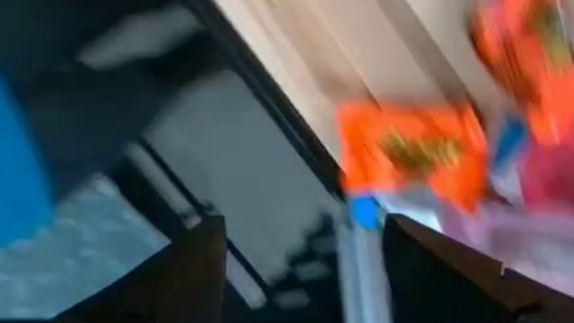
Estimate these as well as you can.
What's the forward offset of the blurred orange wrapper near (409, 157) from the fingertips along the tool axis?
108 millimetres
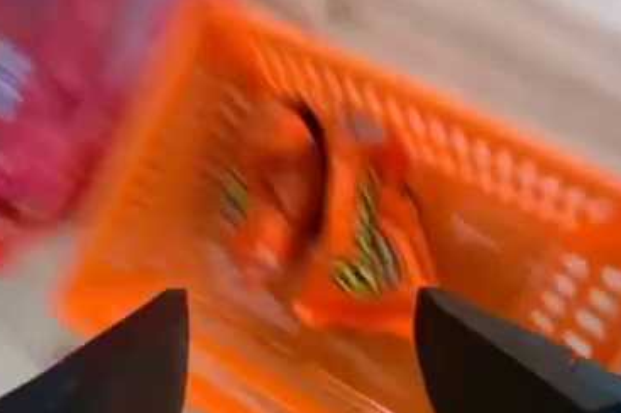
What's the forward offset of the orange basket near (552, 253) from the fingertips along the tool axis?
69 millimetres
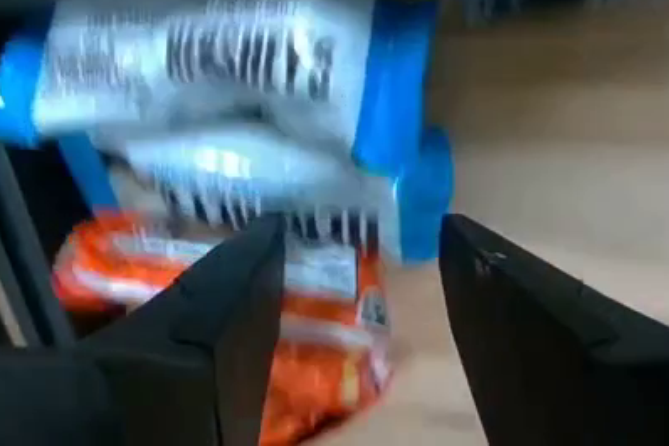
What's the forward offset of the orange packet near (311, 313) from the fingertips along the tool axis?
5 millimetres
